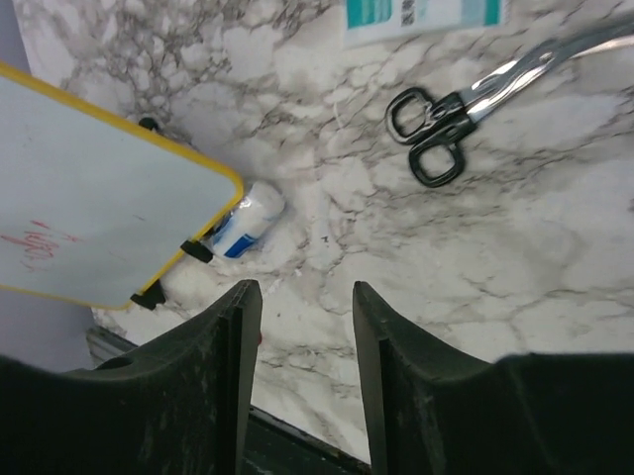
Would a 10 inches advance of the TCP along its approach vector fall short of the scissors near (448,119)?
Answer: No.
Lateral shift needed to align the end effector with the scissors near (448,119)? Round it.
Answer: The left/right displacement of the scissors near (448,119) relative to the tool tip is 0.08 metres right.
